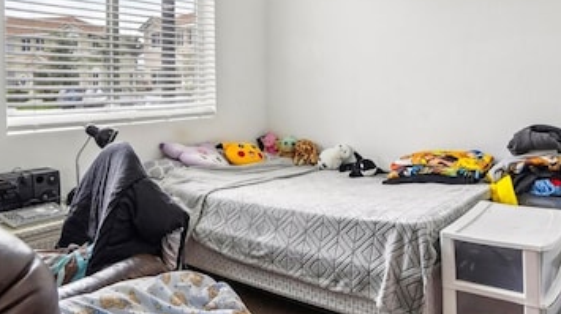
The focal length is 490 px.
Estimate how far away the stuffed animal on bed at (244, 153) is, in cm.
351.6
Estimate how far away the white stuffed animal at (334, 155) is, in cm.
349.8
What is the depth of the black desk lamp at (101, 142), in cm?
257.4
